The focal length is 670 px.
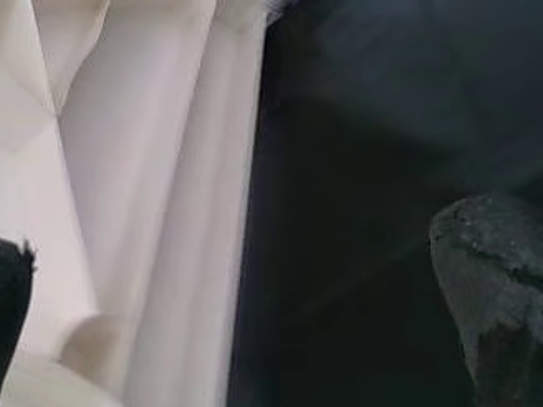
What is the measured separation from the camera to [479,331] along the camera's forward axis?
0.299ft

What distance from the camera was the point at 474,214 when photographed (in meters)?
0.093

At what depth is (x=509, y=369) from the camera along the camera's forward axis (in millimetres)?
85

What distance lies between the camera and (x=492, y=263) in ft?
0.279

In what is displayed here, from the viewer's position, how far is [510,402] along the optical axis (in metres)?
0.085

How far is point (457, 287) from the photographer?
95 millimetres

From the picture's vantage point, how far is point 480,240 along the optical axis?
0.290 feet
